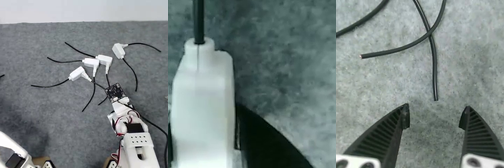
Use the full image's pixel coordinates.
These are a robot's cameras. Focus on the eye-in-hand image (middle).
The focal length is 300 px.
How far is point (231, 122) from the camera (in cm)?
10.5
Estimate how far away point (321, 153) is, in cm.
12.2
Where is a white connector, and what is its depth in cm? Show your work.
Pixel: (203, 91)
Opposite edges: (170, 118), (234, 118)
Span in pixels = 234 - 170 = 64 px
Physical span ≈ 2.3 cm
Depth = focal length · physical span / span in pixels = 300 · 2.3 / 64 = 10.8 cm
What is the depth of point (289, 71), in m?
0.113
